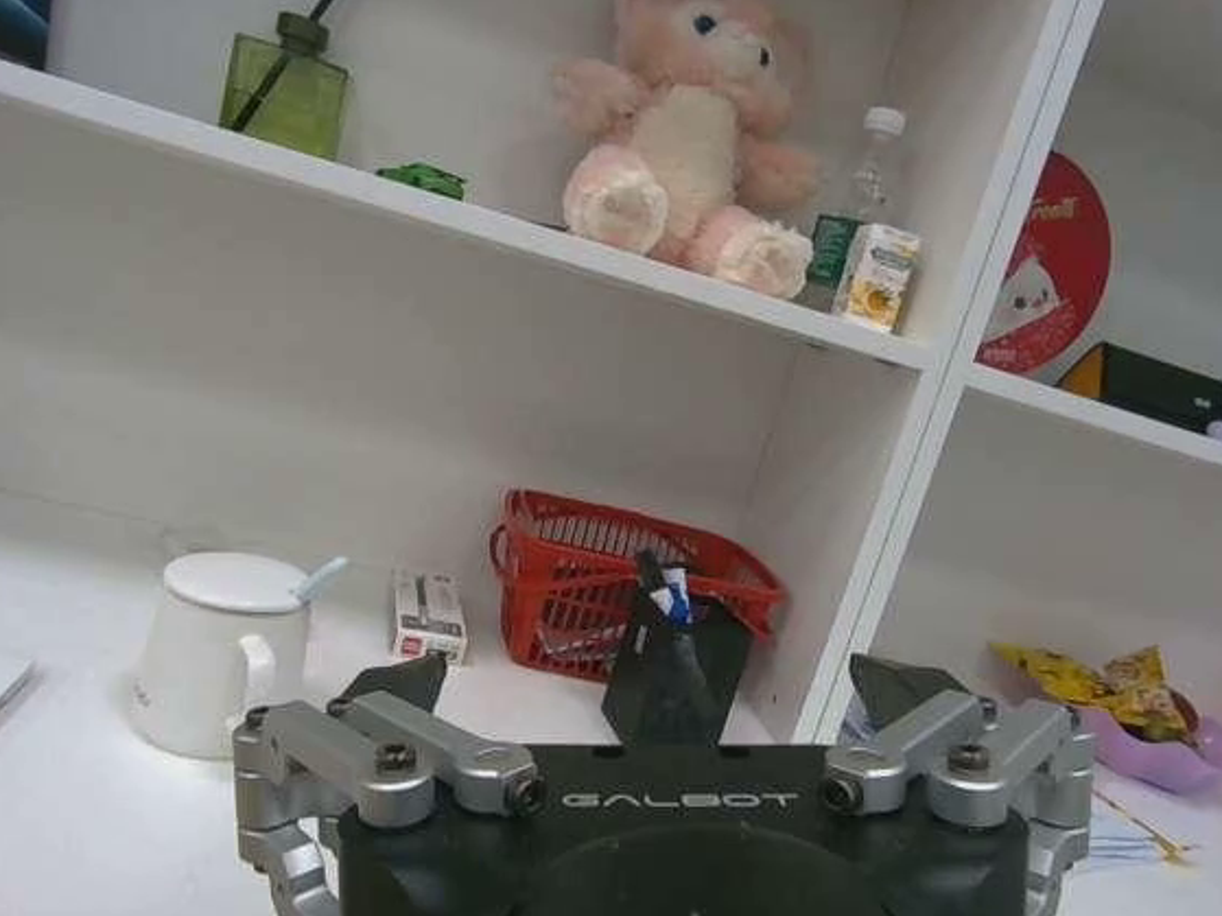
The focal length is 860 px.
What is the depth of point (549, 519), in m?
0.851
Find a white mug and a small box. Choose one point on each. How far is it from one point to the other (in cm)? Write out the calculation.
White mug: pixel (228, 648), depth ~ 47.0 cm
Small box: pixel (427, 611), depth ~ 72.3 cm
Gap in the image plane ~ 6.0 cm
Depth gap = 72.3 - 47.0 = 25.3 cm
Straight-line distance = sqrt(gap in the image plane**2 + depth gap**2) = sqrt(6.0**2 + 25.3**2) = 26.0 cm
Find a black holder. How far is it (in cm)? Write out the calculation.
Location: (674, 652)
Opposite edges: (618, 657), (735, 691)
Apparent span = sqrt((735 - 618)**2 + (691 - 657)**2) = 122 px
Physical span ~ 9.3 cm
Distance from the camera = focal length * physical span / apparent span = 860 * 9.3 / 122 = 65.6 cm
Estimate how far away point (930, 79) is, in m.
0.735
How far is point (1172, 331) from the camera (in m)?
0.942
